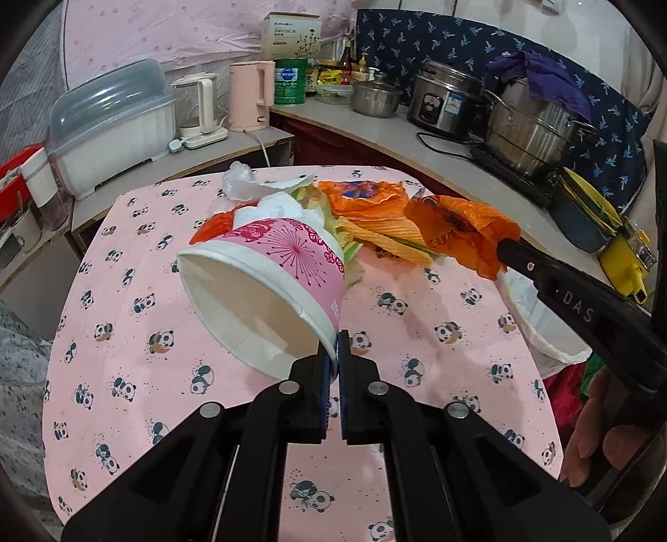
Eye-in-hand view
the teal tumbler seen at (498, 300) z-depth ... not in view
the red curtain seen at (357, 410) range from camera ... red curtain not found
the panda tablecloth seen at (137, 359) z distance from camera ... 21.4 centimetres
